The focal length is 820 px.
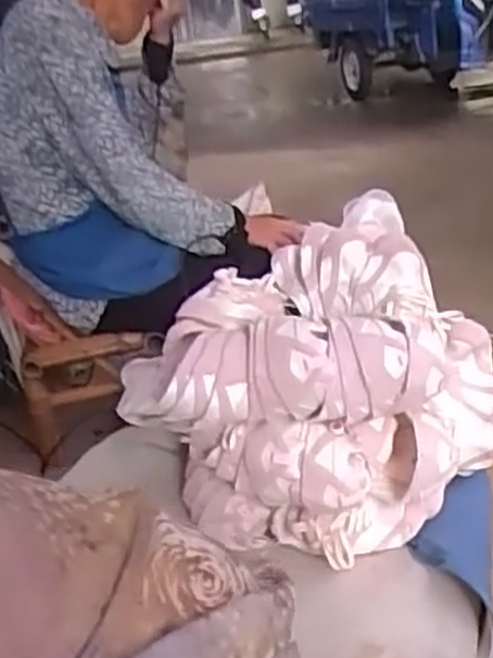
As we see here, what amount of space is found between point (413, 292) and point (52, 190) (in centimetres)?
61.4

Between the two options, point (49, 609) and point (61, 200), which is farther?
point (61, 200)

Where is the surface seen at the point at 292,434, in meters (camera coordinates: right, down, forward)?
(0.065, 0.149, 1.138)

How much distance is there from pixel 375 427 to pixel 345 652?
33.2 centimetres

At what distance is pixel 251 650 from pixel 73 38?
1.248 m

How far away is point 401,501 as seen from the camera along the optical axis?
3.763ft

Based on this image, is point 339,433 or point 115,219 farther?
point 115,219

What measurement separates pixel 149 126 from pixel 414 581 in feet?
3.513

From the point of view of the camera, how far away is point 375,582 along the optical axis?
1.133 metres

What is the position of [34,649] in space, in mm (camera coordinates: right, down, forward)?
(-61, 92, 231)

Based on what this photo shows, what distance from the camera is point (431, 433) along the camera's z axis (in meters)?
1.146

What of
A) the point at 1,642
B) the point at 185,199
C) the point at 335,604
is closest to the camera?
the point at 1,642

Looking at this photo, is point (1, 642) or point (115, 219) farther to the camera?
point (115, 219)

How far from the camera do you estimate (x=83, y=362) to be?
1555 millimetres

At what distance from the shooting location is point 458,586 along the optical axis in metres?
1.038

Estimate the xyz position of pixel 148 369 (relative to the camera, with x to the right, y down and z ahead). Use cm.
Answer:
(-15.3, 6.9, 133.0)

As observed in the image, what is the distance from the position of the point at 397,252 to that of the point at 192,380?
373mm

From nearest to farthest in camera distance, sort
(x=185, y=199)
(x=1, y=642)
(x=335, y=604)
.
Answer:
(x=1, y=642) < (x=335, y=604) < (x=185, y=199)

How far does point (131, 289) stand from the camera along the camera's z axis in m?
1.450

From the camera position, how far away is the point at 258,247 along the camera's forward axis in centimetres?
152.5

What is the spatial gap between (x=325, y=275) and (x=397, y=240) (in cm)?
12.6

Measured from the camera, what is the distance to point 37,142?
1.422 meters

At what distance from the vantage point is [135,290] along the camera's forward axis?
56.94 inches
